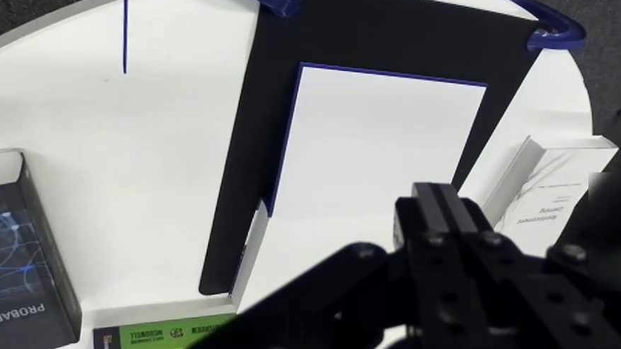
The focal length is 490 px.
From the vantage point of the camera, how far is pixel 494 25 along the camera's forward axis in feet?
1.730

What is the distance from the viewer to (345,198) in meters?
0.585

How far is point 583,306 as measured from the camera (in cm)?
9.1

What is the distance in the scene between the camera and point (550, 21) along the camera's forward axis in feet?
1.918

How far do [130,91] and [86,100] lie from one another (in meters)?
0.035

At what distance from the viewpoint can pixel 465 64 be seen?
0.552m

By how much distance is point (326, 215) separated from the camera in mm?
584

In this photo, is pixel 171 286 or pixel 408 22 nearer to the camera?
pixel 408 22

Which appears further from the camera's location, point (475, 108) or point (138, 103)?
point (475, 108)

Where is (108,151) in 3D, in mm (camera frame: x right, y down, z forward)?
(-186, -22, 461)

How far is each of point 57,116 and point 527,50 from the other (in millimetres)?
511

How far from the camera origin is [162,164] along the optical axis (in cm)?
49.2

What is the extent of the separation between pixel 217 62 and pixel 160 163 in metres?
0.122

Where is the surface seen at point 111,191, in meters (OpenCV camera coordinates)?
(-0.195, 0.016, 0.492)

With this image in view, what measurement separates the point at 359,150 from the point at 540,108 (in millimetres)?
298

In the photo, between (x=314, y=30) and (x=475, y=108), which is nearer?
(x=314, y=30)

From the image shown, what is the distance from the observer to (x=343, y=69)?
0.489 metres
